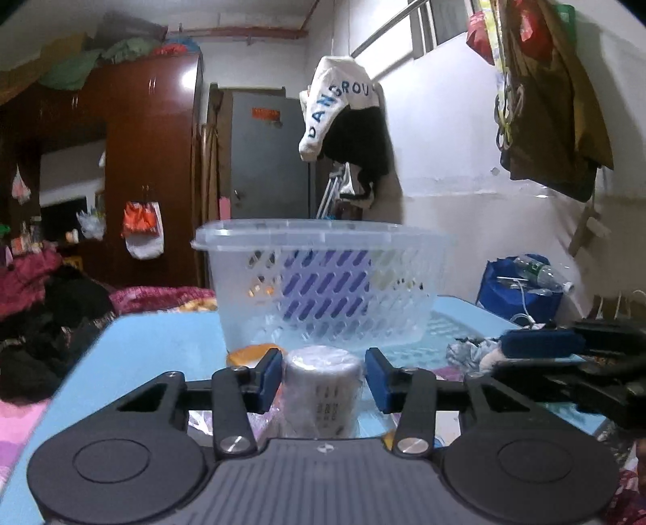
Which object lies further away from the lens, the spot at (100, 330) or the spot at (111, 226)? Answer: spot at (111, 226)
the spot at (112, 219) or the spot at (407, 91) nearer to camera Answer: spot at (407, 91)
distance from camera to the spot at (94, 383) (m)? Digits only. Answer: 0.21
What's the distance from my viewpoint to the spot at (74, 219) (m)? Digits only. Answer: 1.99
